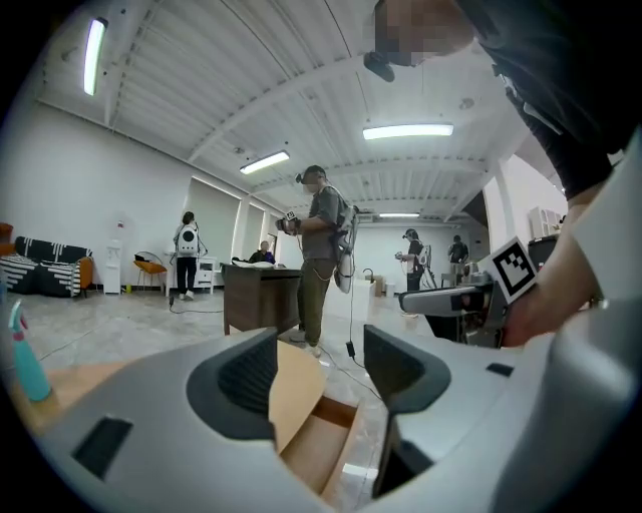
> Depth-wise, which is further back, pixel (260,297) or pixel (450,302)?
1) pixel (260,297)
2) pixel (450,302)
1)
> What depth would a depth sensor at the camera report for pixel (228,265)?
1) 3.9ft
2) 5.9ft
1)
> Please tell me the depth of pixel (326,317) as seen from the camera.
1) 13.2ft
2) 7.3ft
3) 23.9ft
2)
